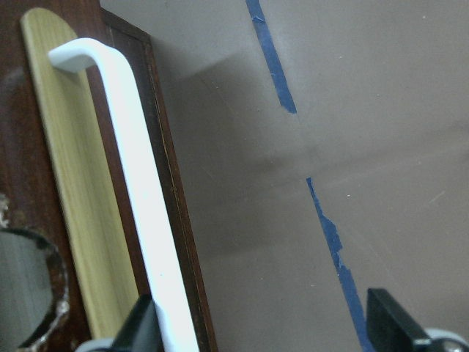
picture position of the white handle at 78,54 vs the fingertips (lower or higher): Higher.
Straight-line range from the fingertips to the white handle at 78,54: 144 mm.
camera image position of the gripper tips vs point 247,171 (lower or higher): Lower.
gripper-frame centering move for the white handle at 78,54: Left 86 mm; up 116 mm.
